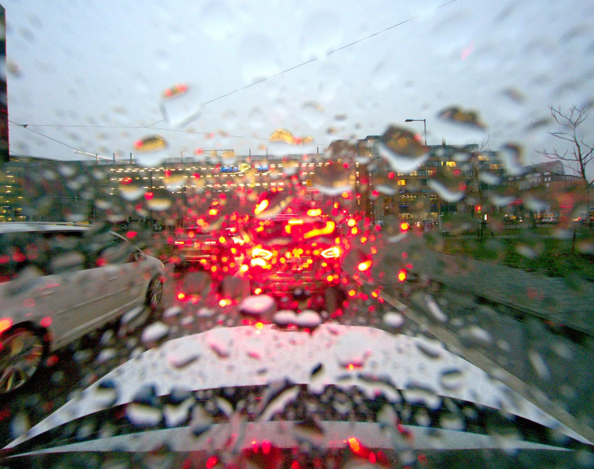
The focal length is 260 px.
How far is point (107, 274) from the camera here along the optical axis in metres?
3.62

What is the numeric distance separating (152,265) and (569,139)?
41.8 feet

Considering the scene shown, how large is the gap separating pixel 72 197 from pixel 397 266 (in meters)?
39.5

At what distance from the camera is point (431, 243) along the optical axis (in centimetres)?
1548

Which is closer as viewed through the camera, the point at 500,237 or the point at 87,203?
the point at 500,237

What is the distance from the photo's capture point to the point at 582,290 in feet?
17.5

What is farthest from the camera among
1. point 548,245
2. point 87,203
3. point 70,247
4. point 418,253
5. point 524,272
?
point 87,203

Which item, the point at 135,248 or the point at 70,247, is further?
the point at 135,248

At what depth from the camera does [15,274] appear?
242 cm

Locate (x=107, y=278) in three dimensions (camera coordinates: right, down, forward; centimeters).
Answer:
(-266, 60, 360)

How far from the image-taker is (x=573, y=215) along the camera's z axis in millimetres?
58645

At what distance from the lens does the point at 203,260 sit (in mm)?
9884

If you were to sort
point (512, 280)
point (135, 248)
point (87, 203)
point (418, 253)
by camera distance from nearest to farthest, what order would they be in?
point (135, 248) < point (512, 280) < point (418, 253) < point (87, 203)

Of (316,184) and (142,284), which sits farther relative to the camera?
(316,184)

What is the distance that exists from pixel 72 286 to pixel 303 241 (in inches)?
131

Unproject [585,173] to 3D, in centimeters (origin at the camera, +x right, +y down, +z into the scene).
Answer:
(913, -194, 858)

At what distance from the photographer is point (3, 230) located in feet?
8.08

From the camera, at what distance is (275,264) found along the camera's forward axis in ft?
15.9

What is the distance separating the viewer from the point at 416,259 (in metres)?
10.2

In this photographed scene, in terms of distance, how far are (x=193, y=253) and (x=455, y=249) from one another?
11648 mm

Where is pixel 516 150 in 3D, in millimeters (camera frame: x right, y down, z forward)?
(11419, -4379, 13946)

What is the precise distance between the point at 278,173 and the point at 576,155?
70.6 feet

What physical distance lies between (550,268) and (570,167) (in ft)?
13.2
